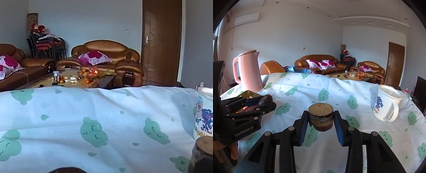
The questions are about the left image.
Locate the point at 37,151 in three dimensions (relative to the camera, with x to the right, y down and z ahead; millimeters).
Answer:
(-99, 92, 255)

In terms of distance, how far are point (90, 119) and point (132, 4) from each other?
4.207 metres

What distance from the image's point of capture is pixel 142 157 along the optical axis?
0.891 ft

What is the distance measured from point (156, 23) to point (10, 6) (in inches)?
121.78

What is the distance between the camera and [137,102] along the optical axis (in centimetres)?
38.4

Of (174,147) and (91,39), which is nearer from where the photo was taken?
(174,147)

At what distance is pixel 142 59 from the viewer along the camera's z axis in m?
4.274

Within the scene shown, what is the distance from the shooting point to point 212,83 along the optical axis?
2.841 metres

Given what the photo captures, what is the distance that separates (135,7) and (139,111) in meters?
4.148

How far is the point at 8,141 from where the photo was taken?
262mm

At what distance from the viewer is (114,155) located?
0.267 meters

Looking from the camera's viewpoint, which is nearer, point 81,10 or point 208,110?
point 208,110

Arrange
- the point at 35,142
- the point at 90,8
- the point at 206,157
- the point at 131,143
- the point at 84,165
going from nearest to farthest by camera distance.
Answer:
1. the point at 206,157
2. the point at 84,165
3. the point at 35,142
4. the point at 131,143
5. the point at 90,8

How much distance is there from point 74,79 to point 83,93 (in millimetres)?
1649

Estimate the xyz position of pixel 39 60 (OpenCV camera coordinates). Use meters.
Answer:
(-1.187, -0.508, 3.393)

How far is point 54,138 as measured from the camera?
11.40 inches

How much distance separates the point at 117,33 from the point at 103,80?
7.704 feet

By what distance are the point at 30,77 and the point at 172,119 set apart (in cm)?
263.4

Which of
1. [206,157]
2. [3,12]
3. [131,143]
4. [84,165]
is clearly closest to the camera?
[206,157]

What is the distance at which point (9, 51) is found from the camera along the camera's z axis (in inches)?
123.93

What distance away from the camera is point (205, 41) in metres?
3.131

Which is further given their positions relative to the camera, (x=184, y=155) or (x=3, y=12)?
(x=3, y=12)

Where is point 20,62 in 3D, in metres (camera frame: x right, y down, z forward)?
(-1.481, -0.478, 3.214)
